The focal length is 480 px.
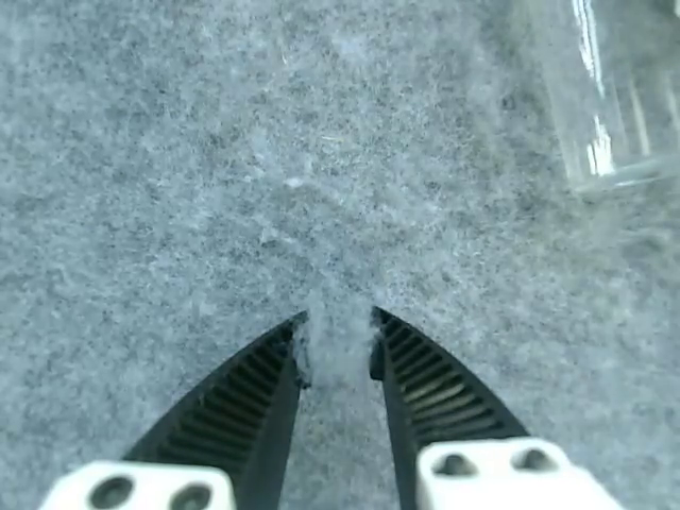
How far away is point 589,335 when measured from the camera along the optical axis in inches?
5.25

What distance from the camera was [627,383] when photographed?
132 mm

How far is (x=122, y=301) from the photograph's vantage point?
0.465ft

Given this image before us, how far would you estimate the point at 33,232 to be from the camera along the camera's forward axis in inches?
5.70

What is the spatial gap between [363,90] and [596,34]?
0.220ft

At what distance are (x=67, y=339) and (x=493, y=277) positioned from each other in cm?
12.5

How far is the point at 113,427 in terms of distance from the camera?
140mm

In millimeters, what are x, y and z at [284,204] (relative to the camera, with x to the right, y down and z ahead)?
(-16, -14, 140)

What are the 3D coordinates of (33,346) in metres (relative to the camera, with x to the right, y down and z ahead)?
(-0.091, 0.028, 0.143)

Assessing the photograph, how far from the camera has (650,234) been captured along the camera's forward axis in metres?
0.13

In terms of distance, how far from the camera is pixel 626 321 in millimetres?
133

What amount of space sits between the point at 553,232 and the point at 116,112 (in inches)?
5.21

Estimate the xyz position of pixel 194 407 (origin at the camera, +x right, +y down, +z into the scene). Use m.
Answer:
(-0.028, 0.030, 0.094)

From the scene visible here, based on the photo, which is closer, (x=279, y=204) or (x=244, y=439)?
(x=244, y=439)

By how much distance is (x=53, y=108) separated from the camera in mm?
146

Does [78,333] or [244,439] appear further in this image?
[78,333]

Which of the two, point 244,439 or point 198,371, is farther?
point 198,371

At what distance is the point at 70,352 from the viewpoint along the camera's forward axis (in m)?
0.14

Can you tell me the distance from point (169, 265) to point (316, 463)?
0.233 feet

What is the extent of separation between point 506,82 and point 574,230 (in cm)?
4.6

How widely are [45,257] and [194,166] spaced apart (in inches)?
2.08
